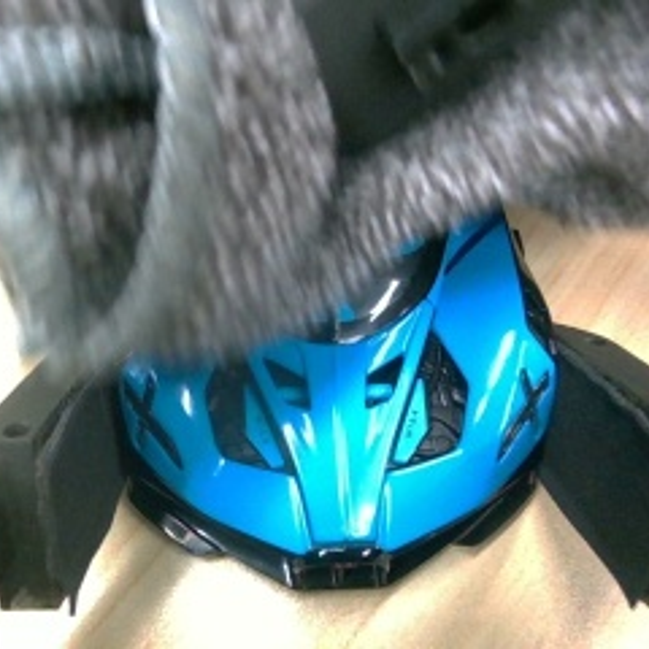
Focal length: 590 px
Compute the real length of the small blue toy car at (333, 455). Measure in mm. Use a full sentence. From one end to the other, the small blue toy car at (333, 455) is roughly 62 mm.
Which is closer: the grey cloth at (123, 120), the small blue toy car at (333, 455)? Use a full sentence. Comparing the grey cloth at (123, 120) and the small blue toy car at (333, 455), the smaller distance from the camera belongs to the grey cloth.
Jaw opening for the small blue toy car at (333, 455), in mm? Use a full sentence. A grasp on the small blue toy car at (333, 455) requires a jaw opening of about 33 mm.
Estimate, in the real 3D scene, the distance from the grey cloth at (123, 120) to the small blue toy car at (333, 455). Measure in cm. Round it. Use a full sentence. The estimated distance from the small blue toy car at (333, 455) to the grey cloth at (123, 120) is 5 cm.
